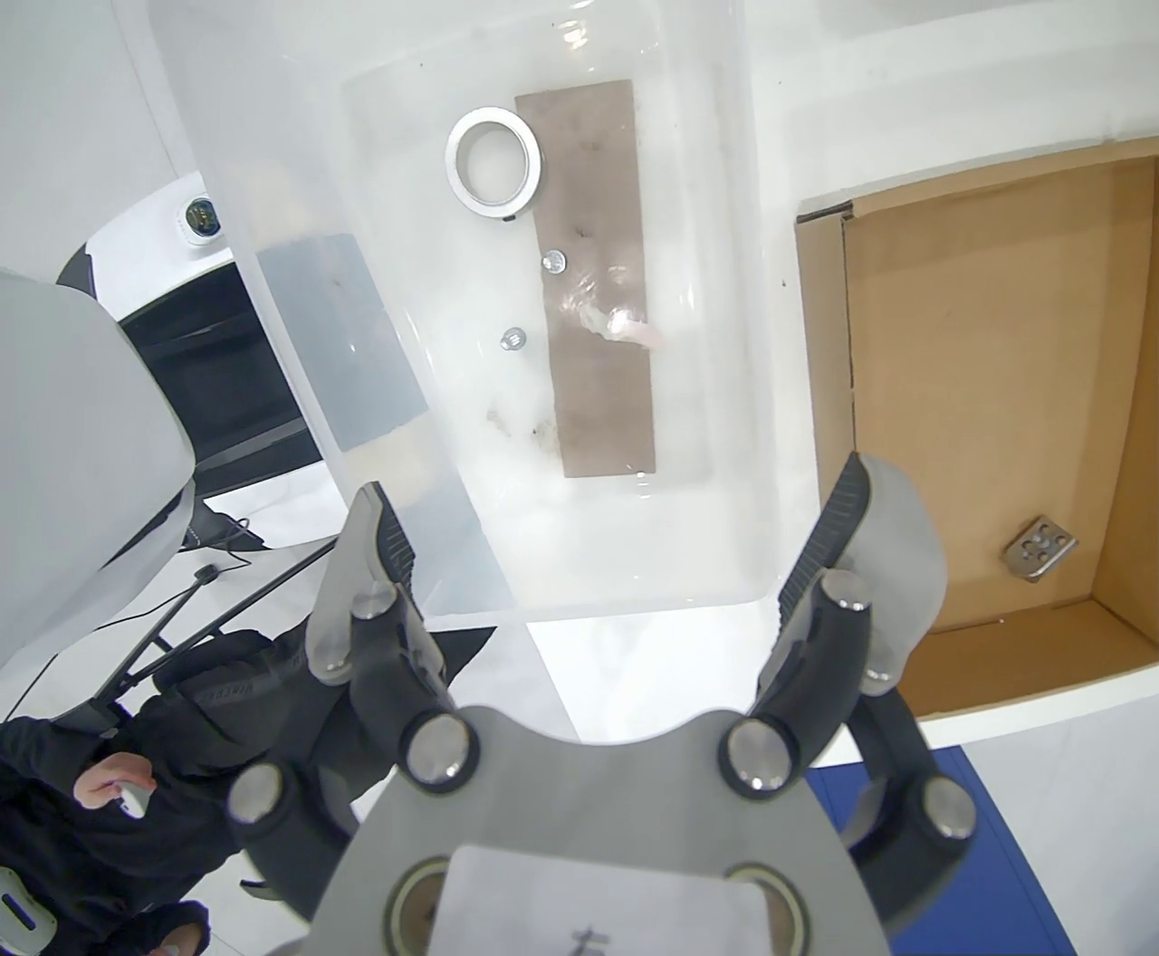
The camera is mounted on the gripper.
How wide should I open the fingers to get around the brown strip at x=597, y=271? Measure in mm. 59 millimetres.
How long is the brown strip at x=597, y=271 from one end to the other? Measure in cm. 21.6 centimetres.
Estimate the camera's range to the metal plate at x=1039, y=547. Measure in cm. 27.9 centimetres.
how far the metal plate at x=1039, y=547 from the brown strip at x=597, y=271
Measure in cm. 33.9 centimetres.
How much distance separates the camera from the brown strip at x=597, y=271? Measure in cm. 24.5 centimetres.
